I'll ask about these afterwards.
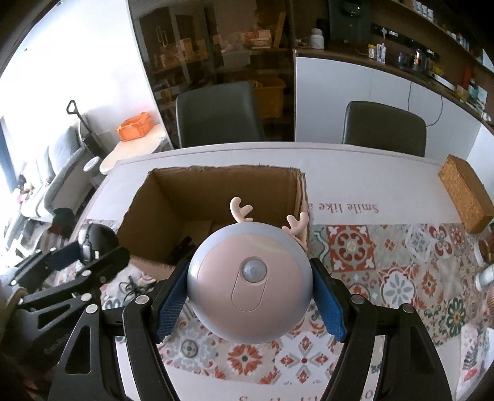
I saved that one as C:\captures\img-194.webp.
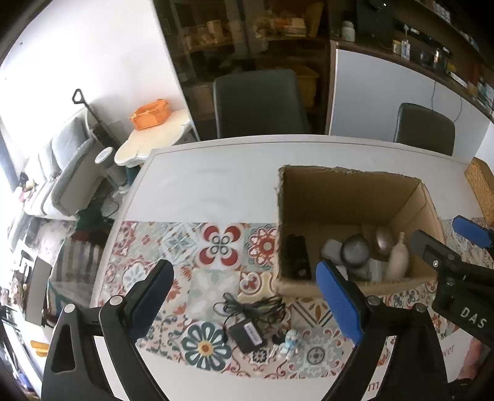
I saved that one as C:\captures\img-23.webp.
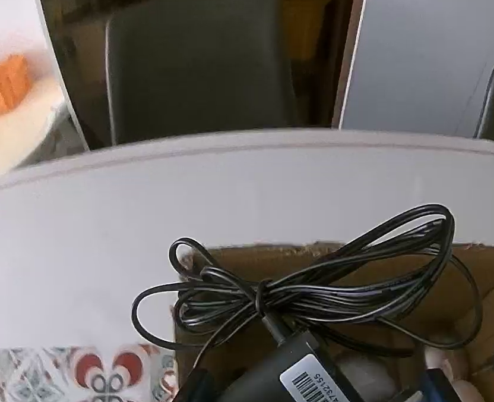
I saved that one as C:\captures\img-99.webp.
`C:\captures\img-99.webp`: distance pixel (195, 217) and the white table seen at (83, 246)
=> 0.144m
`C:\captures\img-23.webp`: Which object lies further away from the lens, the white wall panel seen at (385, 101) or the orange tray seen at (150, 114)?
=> the orange tray
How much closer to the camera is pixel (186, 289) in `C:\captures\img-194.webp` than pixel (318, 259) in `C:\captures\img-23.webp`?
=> 0.209m
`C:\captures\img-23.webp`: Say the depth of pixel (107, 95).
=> 1.173m
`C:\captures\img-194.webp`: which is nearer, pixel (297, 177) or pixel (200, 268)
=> pixel (200, 268)
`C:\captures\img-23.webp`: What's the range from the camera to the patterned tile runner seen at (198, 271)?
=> 0.340m
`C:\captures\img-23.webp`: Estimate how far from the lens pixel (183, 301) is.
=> 0.310m
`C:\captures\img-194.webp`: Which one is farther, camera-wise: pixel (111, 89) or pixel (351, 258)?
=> pixel (111, 89)
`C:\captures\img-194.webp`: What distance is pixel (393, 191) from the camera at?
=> 0.391m
